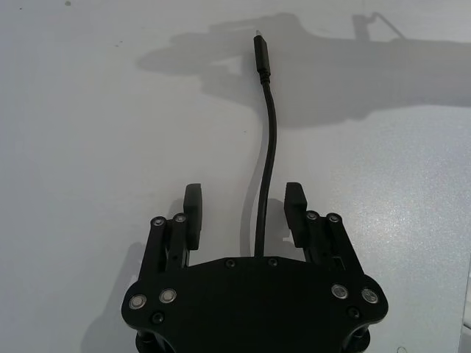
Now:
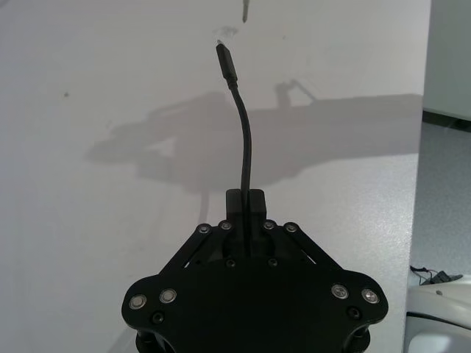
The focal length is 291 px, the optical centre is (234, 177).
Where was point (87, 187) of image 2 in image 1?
[90, 119]
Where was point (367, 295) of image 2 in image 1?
on the gripper
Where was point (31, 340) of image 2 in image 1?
[12, 287]
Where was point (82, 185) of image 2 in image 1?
[83, 116]
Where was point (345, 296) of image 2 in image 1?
on the gripper
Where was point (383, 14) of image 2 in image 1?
out of view
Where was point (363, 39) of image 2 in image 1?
out of view
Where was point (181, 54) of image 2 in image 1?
out of view
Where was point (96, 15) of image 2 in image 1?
out of view
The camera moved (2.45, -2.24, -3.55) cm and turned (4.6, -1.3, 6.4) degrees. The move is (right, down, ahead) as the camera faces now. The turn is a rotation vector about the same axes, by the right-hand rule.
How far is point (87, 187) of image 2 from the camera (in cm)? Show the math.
In image 1: (90, 119)
Lens distortion: small
Corrected for the turn = (90, 119) rotated by (-4.6, 1.3, -6.4) degrees = (95, 159)
Disparity in y = 159 - 187 = -28 px
Pixels from centre = 159 - 177 = -18 px
Depth = (focal length · move down - pixels from centre · move ahead) / disparity = (291 · (-2.24) - (-18) · (-3.55)) / (-28) = (-651.84 - 63.9) / (-28) = -715.74 / (-28) = 25.6 cm
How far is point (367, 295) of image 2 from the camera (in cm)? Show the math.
In image 1: it moves with the camera, so can't triangulate
Depth by eye ≈ 9.9 cm
